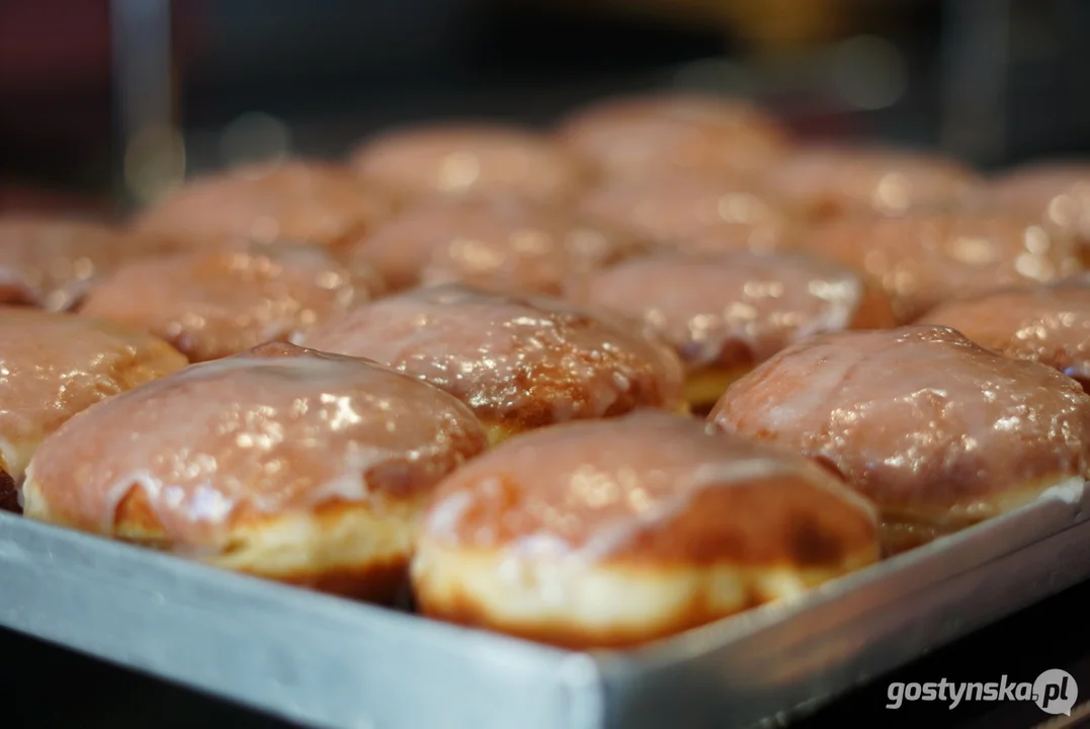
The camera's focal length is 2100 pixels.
From the camera's point of view, how much farther is the spot at (261, 288) than the spot at (764, 623) (millimetres)? Answer: ~204 mm
From the camera's point of view, how much farther is the spot at (15, 451) than the glazed donut located at (632, 532) (millimetres)? Answer: ~90 mm
How far does the spot at (72, 467) lie from the point of view of this shot (millimetres)? Answer: ~447 mm
Estimate how far the spot at (261, 288) lies from the glazed donut located at (632, 532) in the physical scene. Measure in millimetres. Answer: ~219 mm
